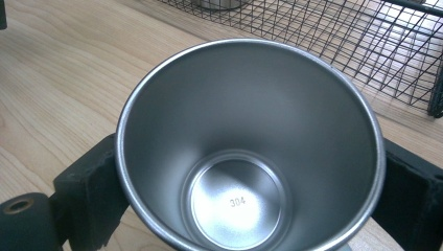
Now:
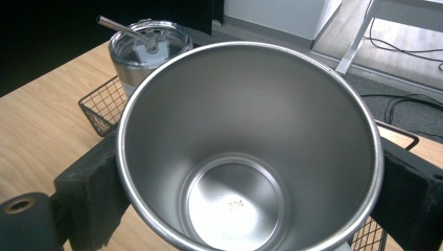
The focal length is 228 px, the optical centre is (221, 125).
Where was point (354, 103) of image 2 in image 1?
on the gripper
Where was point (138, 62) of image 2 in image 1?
out of view
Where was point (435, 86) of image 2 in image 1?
out of view
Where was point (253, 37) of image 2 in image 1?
out of view
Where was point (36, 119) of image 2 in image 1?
out of view
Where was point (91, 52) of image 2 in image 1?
out of view
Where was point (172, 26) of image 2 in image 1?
out of view
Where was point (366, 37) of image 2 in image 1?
out of view
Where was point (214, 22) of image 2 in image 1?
out of view
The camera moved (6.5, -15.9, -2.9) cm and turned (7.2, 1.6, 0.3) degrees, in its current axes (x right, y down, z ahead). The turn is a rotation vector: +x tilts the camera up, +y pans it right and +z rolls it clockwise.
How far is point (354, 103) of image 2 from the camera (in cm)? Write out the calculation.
In image 1: it moves with the camera, so can't triangulate
Depth by eye ~ 7.7 cm
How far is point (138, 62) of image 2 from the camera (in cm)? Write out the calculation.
In image 1: out of view, so can't triangulate
Depth by eye ~ 22.2 cm
